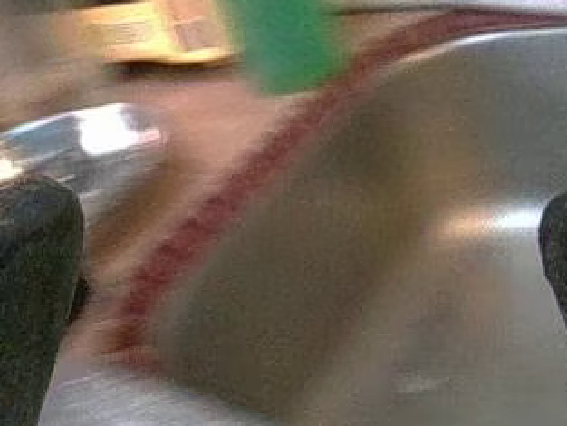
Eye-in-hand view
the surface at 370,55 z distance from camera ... 0.454 m
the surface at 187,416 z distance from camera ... 0.217 m
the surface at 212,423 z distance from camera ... 0.211 m
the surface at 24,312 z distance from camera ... 0.078 m
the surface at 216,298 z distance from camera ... 0.347 m
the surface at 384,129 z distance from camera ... 0.452 m
